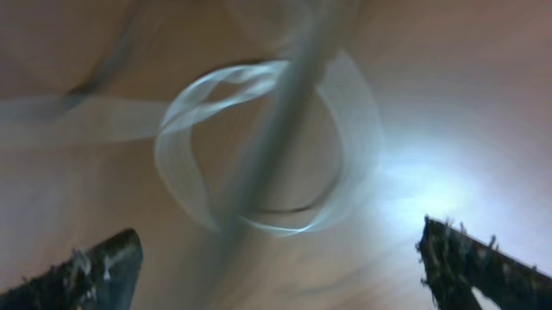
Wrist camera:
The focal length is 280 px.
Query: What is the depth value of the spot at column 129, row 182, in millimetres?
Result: Roughly 243 mm from the viewpoint.
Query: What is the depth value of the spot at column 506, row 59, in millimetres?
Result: Roughly 139 mm from the viewpoint.
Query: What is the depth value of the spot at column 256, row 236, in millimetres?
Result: Roughly 237 mm from the viewpoint.
